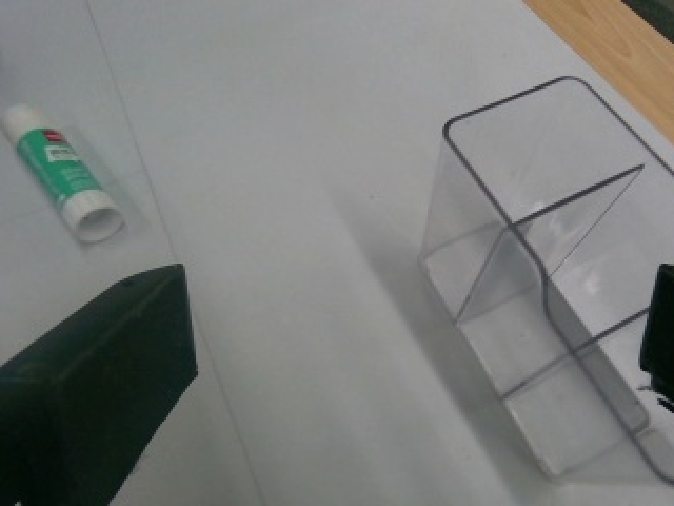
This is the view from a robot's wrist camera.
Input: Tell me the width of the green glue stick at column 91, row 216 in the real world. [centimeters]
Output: It measures about 2.2 centimetres.
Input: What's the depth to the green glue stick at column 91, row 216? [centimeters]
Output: Somewhere near 24.6 centimetres.
